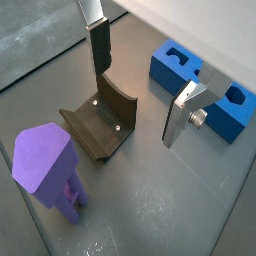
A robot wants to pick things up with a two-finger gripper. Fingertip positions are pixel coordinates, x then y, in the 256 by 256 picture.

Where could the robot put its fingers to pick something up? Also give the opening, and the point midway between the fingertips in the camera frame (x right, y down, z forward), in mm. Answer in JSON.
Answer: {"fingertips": [[17, 198], [74, 135]], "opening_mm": 76, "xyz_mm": [-87, 31, 178]}

